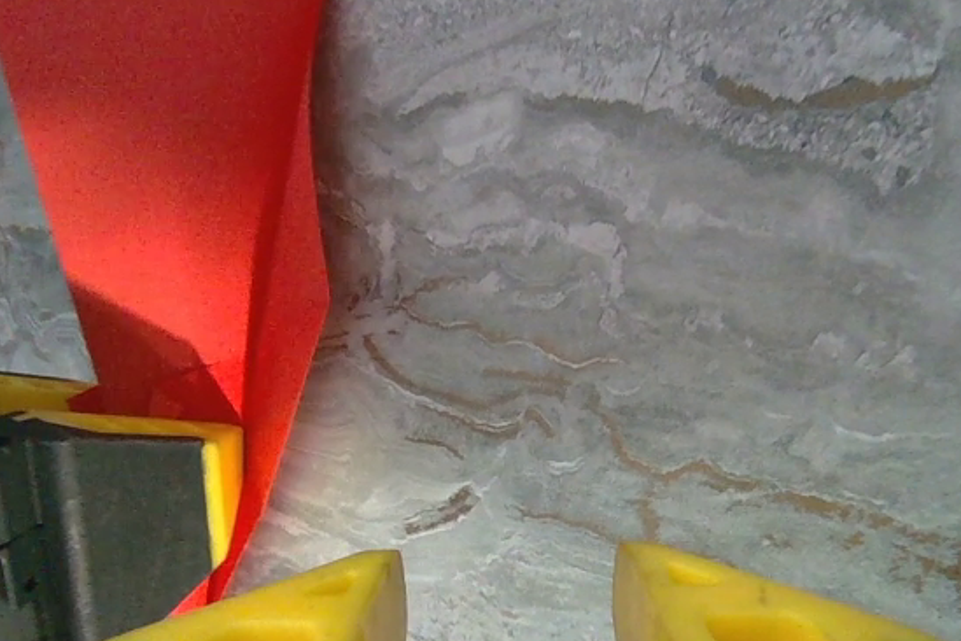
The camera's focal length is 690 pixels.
Operator: side-to-side offset of the red paper near (160, 97) from fingertips
Robot: Left: 9.5 centimeters
Operator: Where does the red paper near (160, 97) lie vertically with respect to the gripper's line of approach, according to the wrist camera?
Robot: Up: 4.8 centimeters
Operator: Distance from the jaw tips to the red paper near (160, 97) along the approach axis?
Robot: Approx. 12.6 centimeters
